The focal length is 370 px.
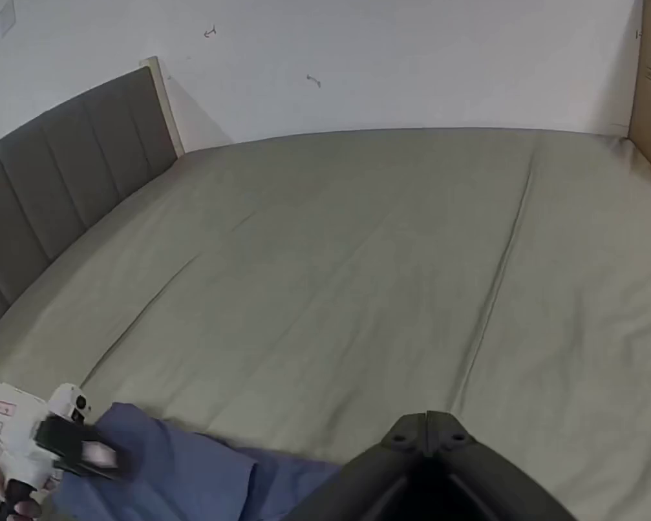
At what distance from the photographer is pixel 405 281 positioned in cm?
46.9

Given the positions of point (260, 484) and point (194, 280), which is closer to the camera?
point (260, 484)

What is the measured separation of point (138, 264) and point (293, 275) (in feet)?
1.193

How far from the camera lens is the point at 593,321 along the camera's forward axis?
0.333 meters

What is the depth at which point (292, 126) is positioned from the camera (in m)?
1.140

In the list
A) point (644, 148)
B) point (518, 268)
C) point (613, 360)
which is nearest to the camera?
point (613, 360)

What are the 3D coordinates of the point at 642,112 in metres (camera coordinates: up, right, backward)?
(0.402, 0.783, -0.641)

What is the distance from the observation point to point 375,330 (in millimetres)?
413

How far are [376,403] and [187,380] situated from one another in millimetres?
233

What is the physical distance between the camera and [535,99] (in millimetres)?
818

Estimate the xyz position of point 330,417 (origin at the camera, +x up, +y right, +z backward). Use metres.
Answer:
(-0.152, -0.001, -0.338)

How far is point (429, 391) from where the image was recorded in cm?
33.1

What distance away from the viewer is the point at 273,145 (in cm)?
109.6

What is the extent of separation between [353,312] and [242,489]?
239mm

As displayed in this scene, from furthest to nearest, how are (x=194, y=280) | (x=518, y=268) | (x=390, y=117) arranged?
1. (x=390, y=117)
2. (x=194, y=280)
3. (x=518, y=268)

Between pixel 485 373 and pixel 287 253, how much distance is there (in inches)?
14.11

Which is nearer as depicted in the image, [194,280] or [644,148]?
[194,280]

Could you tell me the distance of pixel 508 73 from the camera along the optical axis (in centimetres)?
81.0

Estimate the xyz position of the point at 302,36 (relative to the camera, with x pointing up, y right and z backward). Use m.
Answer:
(0.644, -0.101, -0.953)

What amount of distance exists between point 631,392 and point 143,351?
59.5cm

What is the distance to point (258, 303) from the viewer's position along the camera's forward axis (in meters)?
0.502

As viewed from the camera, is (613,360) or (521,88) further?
(521,88)

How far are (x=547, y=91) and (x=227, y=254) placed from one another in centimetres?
88.6
